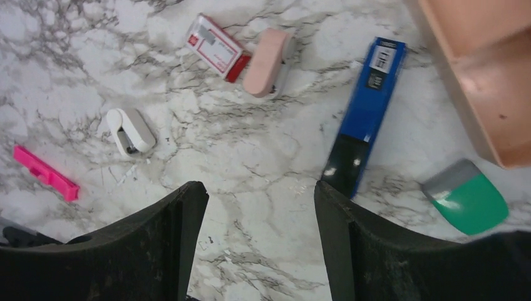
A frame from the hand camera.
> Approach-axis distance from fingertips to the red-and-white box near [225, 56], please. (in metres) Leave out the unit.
0.172
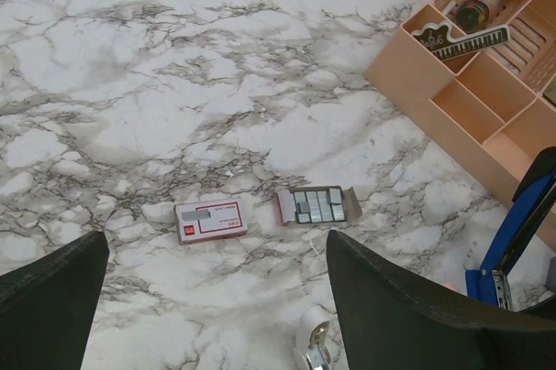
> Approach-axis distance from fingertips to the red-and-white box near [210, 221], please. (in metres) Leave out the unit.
0.147
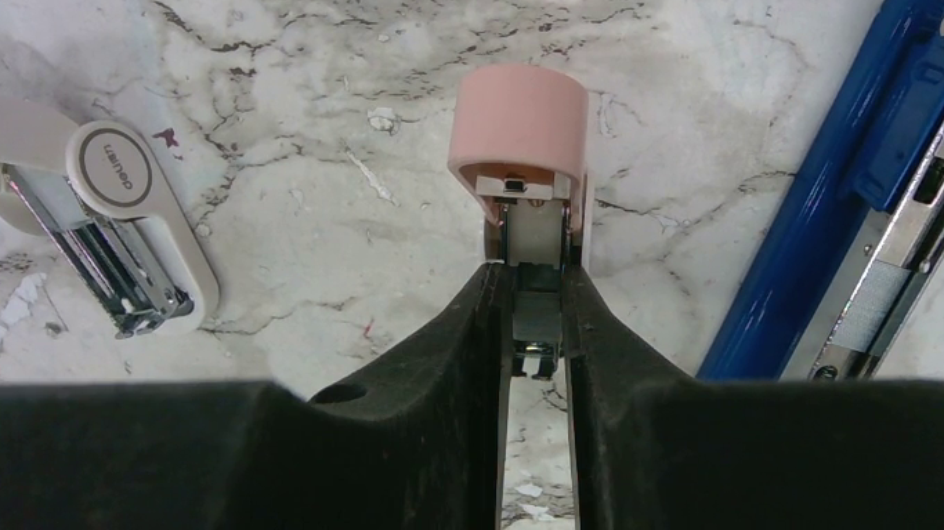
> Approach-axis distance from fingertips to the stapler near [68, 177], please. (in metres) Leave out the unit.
0.016
